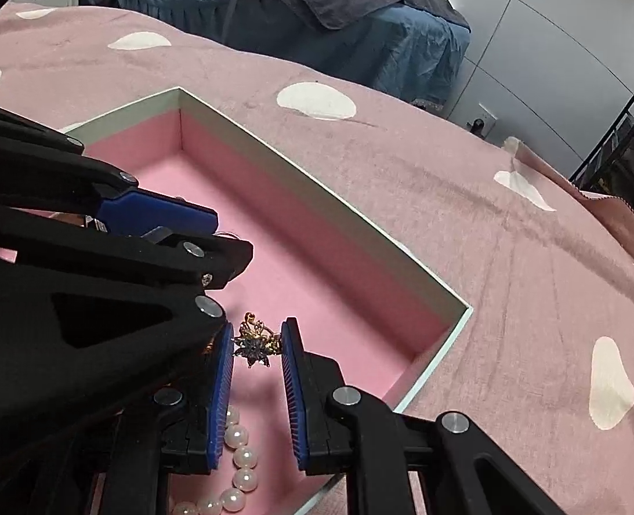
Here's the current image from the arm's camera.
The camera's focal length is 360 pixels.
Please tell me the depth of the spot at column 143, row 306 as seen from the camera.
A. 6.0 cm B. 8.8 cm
A
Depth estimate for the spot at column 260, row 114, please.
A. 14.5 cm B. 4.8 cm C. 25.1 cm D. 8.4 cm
C
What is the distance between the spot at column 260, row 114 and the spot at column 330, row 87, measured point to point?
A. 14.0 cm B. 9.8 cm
B
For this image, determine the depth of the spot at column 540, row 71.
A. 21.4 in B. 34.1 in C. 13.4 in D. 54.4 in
B
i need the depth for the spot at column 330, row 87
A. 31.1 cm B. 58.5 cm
A
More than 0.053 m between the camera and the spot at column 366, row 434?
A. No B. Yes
B
